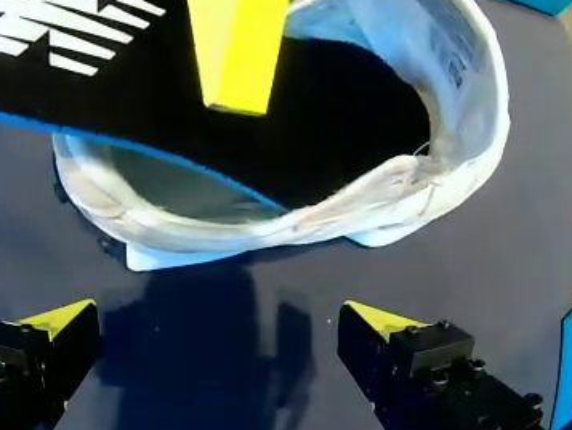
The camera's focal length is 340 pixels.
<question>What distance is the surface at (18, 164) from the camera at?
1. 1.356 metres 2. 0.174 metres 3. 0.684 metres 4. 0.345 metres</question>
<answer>2</answer>
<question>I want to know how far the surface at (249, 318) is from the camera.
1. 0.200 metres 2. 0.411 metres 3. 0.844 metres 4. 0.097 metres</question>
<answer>1</answer>
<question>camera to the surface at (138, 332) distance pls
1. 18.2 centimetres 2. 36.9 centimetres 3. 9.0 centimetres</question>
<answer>1</answer>
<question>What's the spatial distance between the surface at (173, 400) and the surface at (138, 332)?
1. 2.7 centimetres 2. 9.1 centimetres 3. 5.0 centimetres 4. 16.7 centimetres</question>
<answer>3</answer>
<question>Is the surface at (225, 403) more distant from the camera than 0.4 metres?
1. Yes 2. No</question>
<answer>2</answer>
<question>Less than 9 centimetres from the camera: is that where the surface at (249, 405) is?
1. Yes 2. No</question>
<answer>2</answer>
